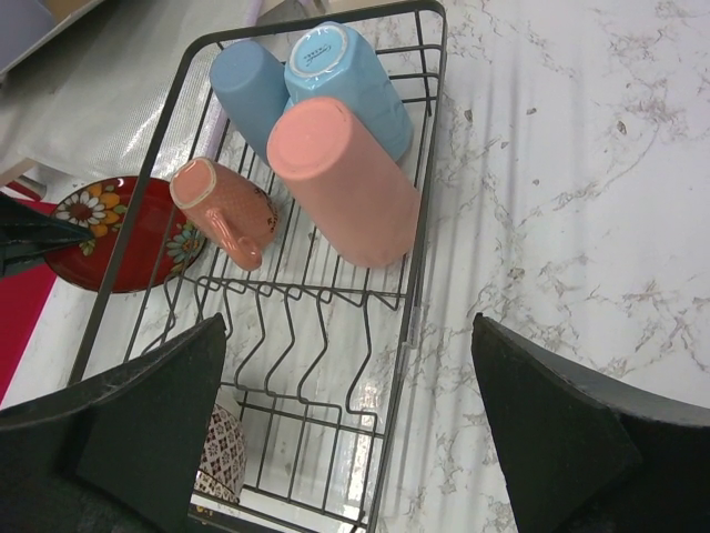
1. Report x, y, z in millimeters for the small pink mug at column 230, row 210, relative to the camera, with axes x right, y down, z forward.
-101, -47, 359
